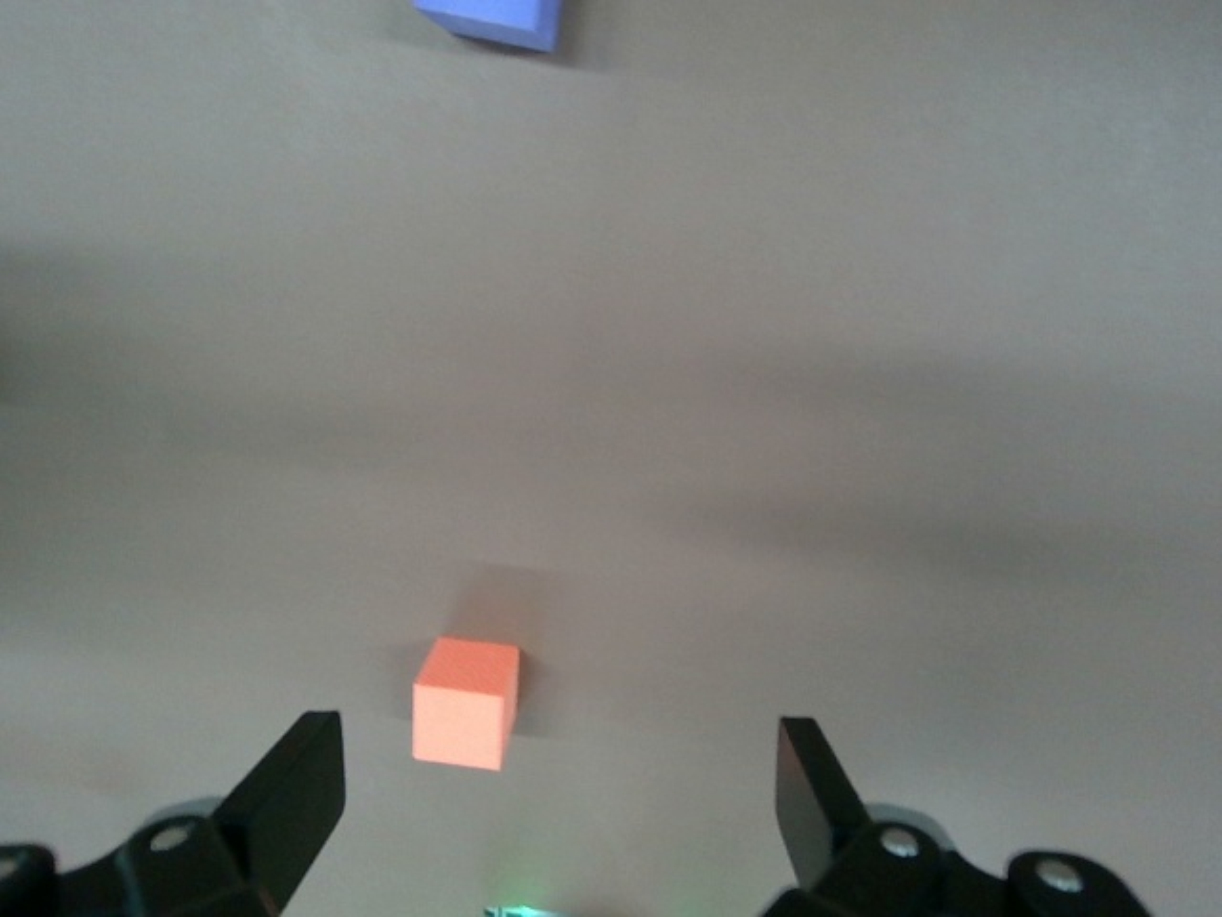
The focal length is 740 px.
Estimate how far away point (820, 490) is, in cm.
48.7
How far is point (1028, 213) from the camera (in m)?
0.421
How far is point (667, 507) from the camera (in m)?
0.498
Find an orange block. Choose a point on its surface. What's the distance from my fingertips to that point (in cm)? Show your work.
Where the fingertips would meet: pixel (567, 730), depth ≈ 16.4 cm
Orange block: pixel (468, 705), depth ≈ 49.7 cm
Forward = object depth - fingertip depth = 49.7 - 16.4 = 33.3 cm
Right of the fingertips ≈ -8.8 cm
Down from the fingertips ≈ 10.5 cm
Total distance = sqrt(forward^2 + right^2 + down^2) = sqrt(33.3^2 + (-8.8)^2 + 10.5^2) = 36.0 cm
